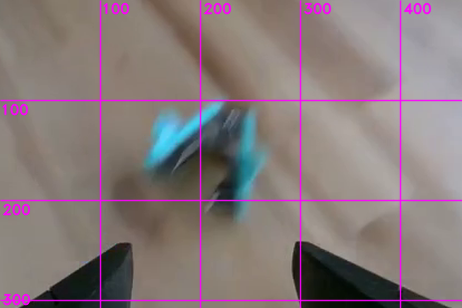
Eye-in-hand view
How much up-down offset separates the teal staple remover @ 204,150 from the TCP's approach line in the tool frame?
up 0.6 inches
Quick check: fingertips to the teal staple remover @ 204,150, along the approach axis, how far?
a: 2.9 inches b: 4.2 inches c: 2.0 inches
a
